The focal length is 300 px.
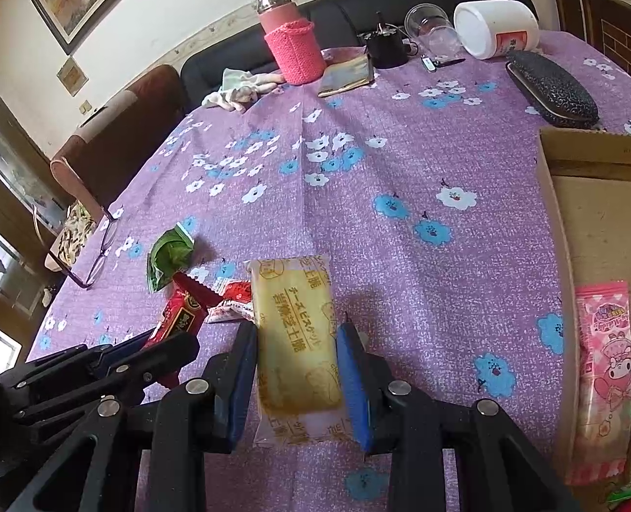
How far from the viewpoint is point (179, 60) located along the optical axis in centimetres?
144.5

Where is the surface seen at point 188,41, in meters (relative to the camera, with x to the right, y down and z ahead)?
(-0.736, -1.294, 1.340)

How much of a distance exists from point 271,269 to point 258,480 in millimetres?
115

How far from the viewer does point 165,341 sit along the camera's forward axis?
0.140 m

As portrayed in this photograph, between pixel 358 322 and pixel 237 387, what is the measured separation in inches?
3.80

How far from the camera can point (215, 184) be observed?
327mm

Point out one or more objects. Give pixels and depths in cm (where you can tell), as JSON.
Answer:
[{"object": "yellow biscuit packet", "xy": [294, 320], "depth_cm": 12.5}, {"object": "pink packet", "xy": [601, 369]}, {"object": "cardboard box", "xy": [558, 227]}]

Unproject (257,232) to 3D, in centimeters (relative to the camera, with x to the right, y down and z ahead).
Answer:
(-4.8, -2.0, 24.8)

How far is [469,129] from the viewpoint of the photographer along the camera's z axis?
22.4 cm

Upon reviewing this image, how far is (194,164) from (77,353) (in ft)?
1.052

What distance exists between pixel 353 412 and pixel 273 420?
38 millimetres

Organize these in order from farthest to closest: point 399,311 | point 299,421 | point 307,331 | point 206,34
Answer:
point 206,34 → point 399,311 → point 307,331 → point 299,421

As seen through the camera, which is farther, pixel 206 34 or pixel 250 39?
pixel 206 34

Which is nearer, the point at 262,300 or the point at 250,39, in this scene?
the point at 262,300

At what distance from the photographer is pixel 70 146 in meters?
0.942

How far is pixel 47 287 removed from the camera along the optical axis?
81.26 inches

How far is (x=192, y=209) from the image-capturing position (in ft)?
1.048

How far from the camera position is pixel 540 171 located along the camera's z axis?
15.0cm
